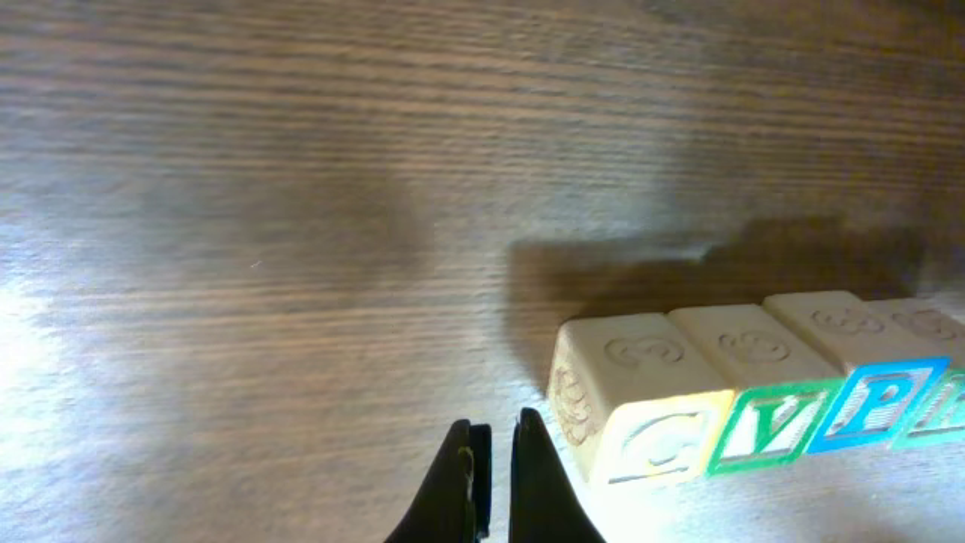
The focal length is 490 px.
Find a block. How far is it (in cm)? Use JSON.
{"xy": [641, 398], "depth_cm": 10.2}
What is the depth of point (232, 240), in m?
0.095
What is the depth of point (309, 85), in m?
0.084
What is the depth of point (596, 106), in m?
0.098
